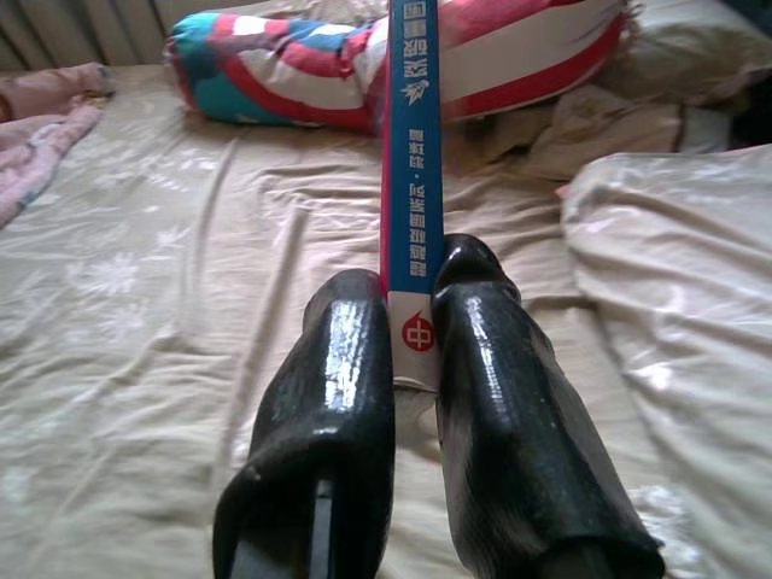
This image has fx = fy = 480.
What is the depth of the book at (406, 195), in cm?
9.6
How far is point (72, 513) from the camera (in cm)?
41.8
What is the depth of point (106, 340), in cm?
57.7
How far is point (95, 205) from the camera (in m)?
0.826
